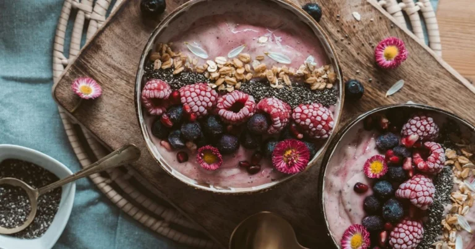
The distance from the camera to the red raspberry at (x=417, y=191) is 46 cm.
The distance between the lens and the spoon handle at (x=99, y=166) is 50 cm.
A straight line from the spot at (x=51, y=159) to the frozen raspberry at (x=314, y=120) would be 19 cm long.
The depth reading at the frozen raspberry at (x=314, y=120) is 46 cm.
